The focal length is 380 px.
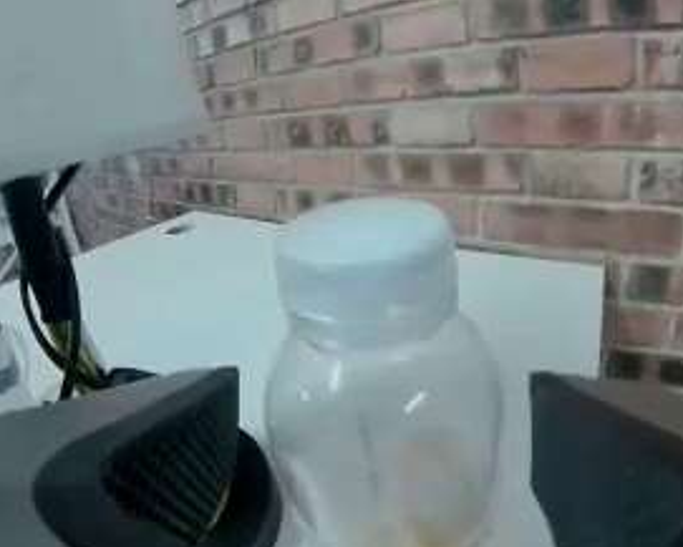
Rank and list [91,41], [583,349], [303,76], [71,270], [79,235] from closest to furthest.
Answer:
1. [91,41]
2. [71,270]
3. [583,349]
4. [303,76]
5. [79,235]

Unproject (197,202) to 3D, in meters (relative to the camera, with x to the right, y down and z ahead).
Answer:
(-0.330, -0.152, 0.836)

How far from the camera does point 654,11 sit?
0.753 feet

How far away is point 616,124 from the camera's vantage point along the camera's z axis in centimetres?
30.5

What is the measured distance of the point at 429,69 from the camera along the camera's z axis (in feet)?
1.301

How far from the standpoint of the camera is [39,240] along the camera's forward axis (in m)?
0.131

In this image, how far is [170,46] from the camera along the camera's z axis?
99 millimetres

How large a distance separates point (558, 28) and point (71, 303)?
444mm

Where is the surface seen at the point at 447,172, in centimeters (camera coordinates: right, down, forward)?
(13.2, -12.4, 44.7)

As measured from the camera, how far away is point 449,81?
0.389m

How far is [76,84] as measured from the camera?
76 millimetres

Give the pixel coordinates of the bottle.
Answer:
(379, 412)

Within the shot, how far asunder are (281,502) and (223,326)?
22.1cm

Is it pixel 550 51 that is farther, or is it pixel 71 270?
pixel 550 51

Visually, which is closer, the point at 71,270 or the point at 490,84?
the point at 71,270

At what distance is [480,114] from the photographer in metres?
0.387

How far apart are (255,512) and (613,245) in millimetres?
414

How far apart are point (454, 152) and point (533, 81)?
12.6 centimetres
